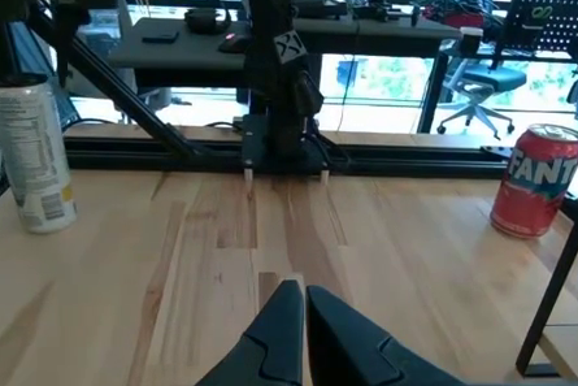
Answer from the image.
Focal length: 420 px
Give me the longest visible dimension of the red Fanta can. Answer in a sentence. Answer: At full length, the red Fanta can measures close to 12.9cm.
